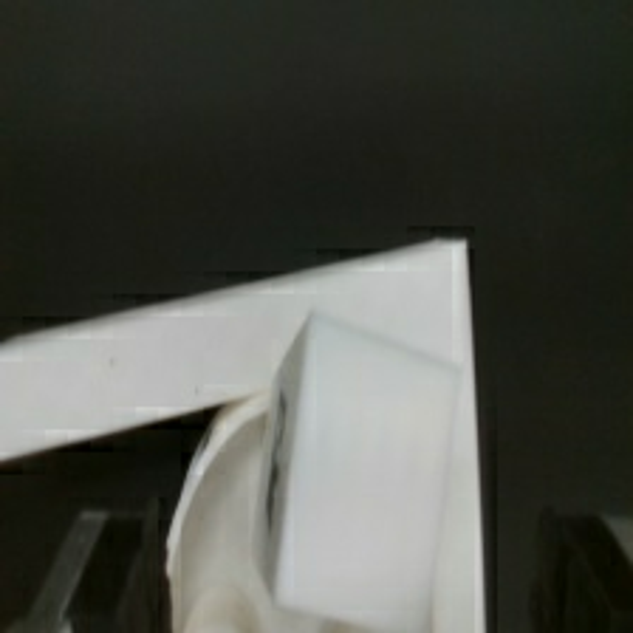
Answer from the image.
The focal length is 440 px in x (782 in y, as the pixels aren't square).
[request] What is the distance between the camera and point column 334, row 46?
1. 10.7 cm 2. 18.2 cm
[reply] 2.
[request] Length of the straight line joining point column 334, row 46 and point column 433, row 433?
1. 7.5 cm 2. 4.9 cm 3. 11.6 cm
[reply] 3.
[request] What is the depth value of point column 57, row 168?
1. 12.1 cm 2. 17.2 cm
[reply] 2.
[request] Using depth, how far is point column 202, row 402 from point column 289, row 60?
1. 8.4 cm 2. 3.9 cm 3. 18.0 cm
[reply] 1.
